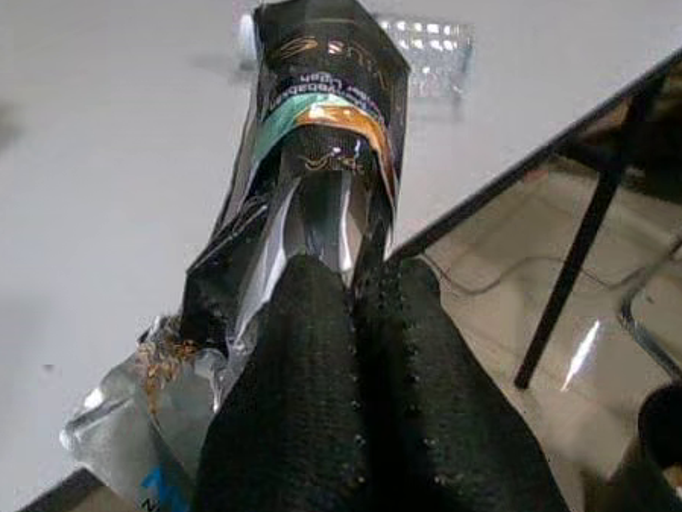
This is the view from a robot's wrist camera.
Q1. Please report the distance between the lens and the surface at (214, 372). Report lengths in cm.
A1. Roughly 10.9 cm.

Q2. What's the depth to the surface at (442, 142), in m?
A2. About 0.357 m from the camera.

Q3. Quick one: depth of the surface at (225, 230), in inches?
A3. Depth: 4.7 in.

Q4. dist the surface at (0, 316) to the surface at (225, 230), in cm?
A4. About 15.4 cm, straight-line.

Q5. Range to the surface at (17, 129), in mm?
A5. That's 333 mm.

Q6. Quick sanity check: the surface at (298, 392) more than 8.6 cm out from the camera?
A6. no

